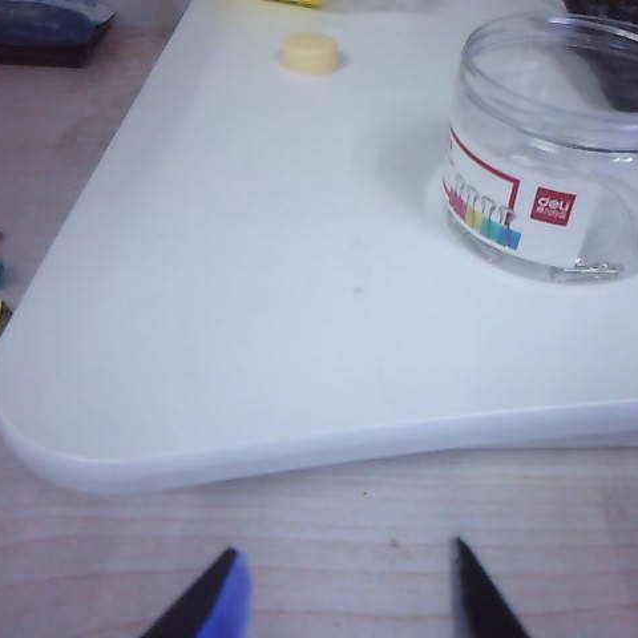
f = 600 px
The end effector points straight at the yellow cap at (306, 52) after shifting 5 cm to the left and 4 cm up.
Only counting the approach direction, the yellow cap at (306, 52) is forward of the fingertip plane by 32 cm.
